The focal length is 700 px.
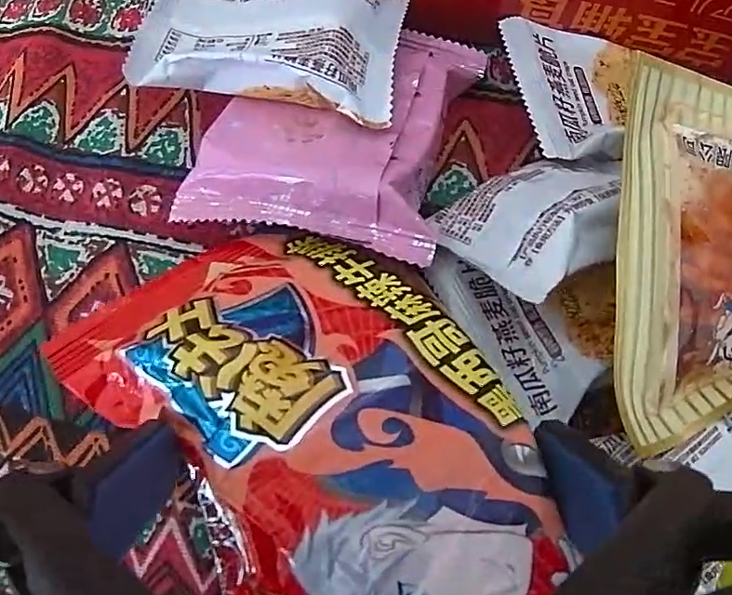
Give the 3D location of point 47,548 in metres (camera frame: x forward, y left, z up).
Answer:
(0.075, 0.039, -0.031)

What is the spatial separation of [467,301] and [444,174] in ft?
0.185

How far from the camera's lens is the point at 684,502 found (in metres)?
0.088

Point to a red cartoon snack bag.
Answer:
(327,423)

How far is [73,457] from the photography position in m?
0.179

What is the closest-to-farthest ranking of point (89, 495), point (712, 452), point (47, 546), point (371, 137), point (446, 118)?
point (47, 546) < point (89, 495) < point (712, 452) < point (371, 137) < point (446, 118)

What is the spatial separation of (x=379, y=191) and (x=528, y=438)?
0.079 meters

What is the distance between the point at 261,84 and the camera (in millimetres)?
192

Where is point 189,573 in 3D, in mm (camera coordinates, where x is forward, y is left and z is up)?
(166, 45, -72)

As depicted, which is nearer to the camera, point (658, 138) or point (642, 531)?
point (642, 531)

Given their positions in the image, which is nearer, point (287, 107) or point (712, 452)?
point (712, 452)

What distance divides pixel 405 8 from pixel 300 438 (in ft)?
0.474

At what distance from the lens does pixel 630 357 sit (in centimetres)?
15.7

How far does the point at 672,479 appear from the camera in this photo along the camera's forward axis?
0.322 feet

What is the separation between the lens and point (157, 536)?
0.170m

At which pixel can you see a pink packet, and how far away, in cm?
(320, 162), 19.1 cm

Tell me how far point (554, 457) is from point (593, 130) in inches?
4.67

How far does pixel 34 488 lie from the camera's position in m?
0.093

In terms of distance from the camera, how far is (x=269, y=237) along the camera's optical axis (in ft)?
0.625
